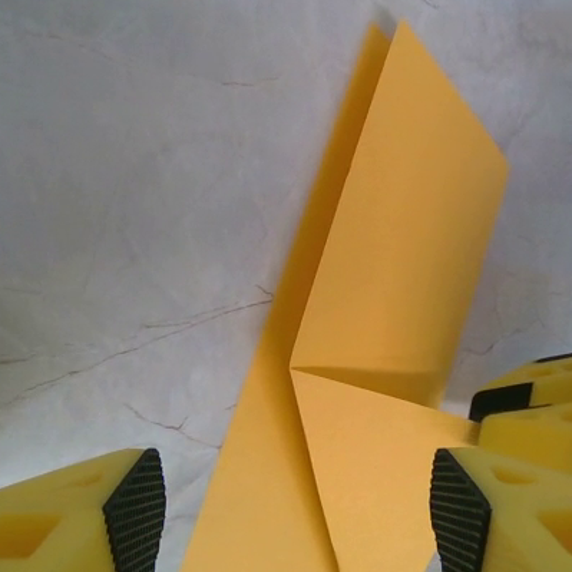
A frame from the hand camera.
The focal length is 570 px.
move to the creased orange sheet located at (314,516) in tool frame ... right 0.6 cm, then down 7.0 cm, then forward 5.0 cm
